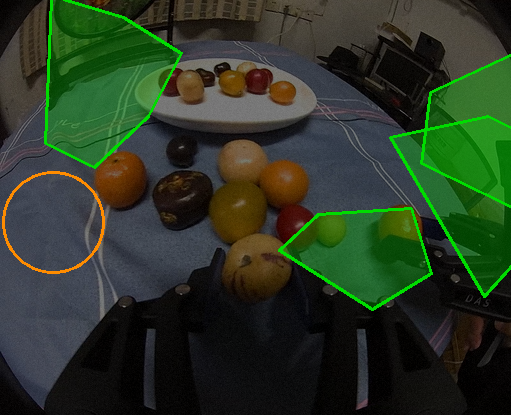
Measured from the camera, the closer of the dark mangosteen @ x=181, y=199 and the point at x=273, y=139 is the dark mangosteen @ x=181, y=199.
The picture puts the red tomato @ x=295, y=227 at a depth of 124 millimeters.
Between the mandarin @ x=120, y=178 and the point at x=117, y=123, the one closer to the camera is the mandarin @ x=120, y=178.
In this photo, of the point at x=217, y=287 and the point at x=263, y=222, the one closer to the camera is the point at x=217, y=287.
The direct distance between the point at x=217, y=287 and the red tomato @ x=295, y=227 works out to 62 millimeters.
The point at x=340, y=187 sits 186 millimeters from the camera.
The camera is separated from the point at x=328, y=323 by 61 millimeters.
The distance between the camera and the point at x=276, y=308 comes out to 112 millimeters.
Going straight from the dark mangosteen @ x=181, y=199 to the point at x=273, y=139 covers 131 millimeters.
